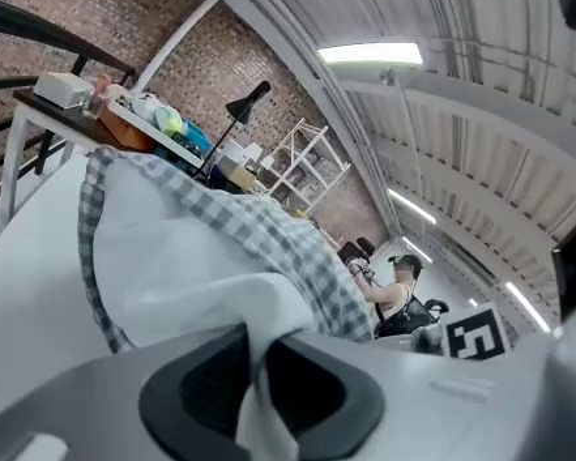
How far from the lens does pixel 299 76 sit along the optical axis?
260.9 centimetres

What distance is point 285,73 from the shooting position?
8.272 ft

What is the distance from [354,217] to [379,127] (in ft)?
8.689

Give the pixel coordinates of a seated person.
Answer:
(392, 290)

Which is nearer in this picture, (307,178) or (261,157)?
(261,157)

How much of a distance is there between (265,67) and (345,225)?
14.131ft

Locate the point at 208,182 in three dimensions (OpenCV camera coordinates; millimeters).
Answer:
(-344, -215, 805)

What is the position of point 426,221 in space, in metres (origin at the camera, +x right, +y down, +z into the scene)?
(3.616, -0.224, 4.824)

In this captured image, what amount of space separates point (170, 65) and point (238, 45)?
93.5cm

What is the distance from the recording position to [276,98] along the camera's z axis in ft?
8.817

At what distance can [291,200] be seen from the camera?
4023 mm

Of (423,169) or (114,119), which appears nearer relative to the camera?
(114,119)

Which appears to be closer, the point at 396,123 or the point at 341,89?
the point at 341,89

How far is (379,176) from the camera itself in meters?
4.400

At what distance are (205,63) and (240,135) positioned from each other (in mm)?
1130

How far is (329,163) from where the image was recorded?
12.959 feet

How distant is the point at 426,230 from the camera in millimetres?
5069

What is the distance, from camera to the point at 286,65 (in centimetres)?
245.0
